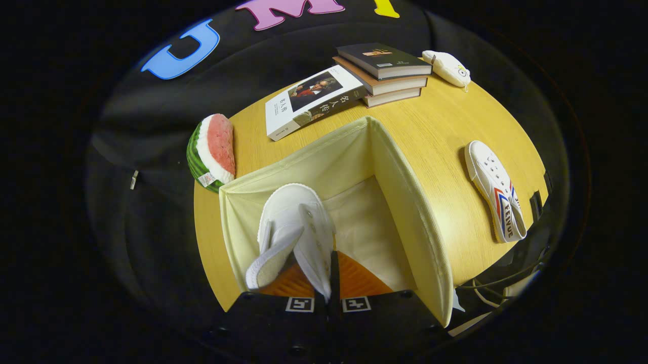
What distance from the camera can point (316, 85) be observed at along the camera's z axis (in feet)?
1.14

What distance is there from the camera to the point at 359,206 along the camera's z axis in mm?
296

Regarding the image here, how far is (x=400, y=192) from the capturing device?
6.79 inches

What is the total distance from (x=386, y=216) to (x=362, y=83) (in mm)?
322

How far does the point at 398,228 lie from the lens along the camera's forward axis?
255 millimetres

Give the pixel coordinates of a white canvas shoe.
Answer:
(296, 227)

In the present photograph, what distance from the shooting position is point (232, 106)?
0.55 metres

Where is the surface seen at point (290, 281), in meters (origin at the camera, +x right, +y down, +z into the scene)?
(-0.024, 0.068, 0.088)

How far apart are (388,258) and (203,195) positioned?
1.924ft

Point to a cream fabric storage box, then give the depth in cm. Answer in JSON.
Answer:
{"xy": [405, 201], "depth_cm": 16.9}

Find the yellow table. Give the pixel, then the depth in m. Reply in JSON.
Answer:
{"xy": [435, 126], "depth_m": 0.301}

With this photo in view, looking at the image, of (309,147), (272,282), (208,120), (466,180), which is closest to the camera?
(272,282)

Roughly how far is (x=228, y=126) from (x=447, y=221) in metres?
0.64

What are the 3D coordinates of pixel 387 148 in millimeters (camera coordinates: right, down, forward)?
(59, -47, 157)

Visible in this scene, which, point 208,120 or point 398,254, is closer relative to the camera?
point 398,254

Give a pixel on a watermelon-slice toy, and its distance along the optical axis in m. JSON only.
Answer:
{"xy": [212, 151], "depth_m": 0.348}

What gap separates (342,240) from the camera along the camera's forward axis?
289mm

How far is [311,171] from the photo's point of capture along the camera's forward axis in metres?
0.21

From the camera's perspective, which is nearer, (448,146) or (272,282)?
(272,282)

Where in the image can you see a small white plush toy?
(448, 67)

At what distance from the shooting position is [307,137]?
37.6cm

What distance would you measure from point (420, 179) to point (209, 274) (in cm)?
67.0

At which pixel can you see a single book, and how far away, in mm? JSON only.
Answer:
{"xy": [314, 101], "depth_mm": 330}
